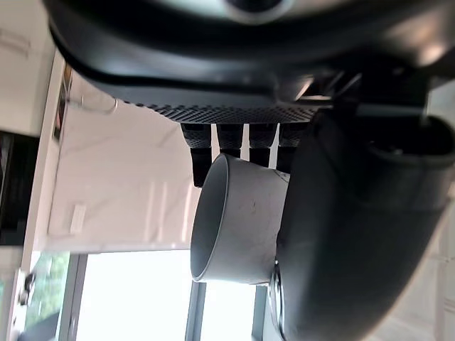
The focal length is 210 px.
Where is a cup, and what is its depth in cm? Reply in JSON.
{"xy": [238, 219], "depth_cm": 10.4}
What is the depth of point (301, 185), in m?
0.061
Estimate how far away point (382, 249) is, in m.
0.049
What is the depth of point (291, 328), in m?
0.071
